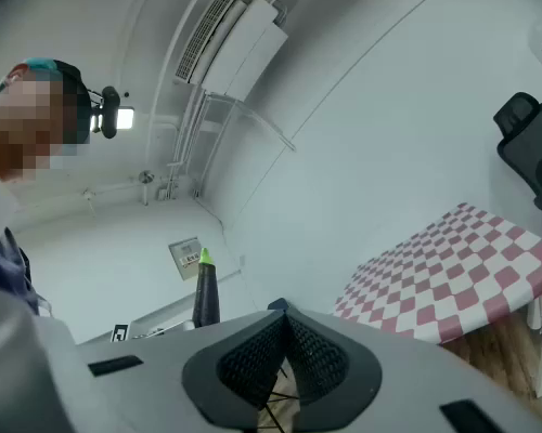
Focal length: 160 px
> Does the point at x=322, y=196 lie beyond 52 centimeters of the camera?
yes
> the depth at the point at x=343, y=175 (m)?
Roughly 1.088 meters.
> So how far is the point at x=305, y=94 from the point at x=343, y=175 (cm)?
Roughly 73.3 centimeters in a straight line.
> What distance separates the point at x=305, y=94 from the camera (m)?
Approximately 1.134 meters.
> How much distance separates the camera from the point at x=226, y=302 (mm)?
The depth is 1569 millimeters.
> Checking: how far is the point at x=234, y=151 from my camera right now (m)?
1.712 meters.
